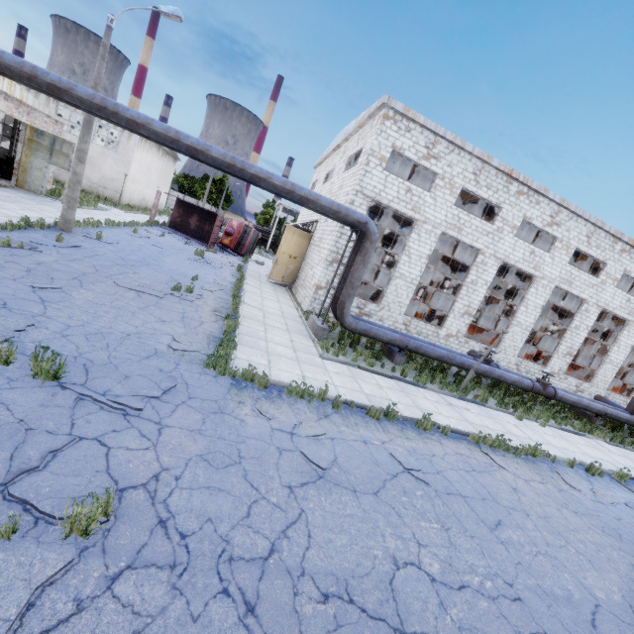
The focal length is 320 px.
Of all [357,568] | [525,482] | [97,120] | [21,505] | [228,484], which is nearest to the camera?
[21,505]

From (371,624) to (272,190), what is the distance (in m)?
11.7

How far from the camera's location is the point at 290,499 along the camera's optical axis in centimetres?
459

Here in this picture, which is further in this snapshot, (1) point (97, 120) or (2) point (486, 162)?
(1) point (97, 120)

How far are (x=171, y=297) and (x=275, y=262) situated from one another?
425 inches

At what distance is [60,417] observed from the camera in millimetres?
4391

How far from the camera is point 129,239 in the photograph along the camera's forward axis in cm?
1842

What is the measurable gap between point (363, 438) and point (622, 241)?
23.8m

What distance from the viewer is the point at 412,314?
23.2 metres

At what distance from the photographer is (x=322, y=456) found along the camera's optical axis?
5.76 meters

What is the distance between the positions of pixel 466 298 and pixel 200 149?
16.2 m

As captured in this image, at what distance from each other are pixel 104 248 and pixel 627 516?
2054 centimetres

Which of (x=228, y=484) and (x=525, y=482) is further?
(x=525, y=482)

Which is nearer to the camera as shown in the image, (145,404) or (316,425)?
(145,404)

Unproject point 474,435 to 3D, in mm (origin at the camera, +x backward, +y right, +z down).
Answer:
(-9203, 4558, 3437)

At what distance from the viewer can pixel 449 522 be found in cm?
544

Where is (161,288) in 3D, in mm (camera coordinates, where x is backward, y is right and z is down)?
(-11797, -5769, -1051)

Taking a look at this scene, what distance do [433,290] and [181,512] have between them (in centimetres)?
3830

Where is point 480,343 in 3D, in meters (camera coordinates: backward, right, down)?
(-20.53, 10.62, 1.70)

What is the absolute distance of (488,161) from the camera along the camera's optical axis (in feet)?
55.4

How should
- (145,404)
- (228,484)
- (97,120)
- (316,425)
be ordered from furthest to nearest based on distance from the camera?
1. (97,120)
2. (316,425)
3. (145,404)
4. (228,484)

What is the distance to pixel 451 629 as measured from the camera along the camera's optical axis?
12.0 ft

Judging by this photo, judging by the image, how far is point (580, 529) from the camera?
22.5ft
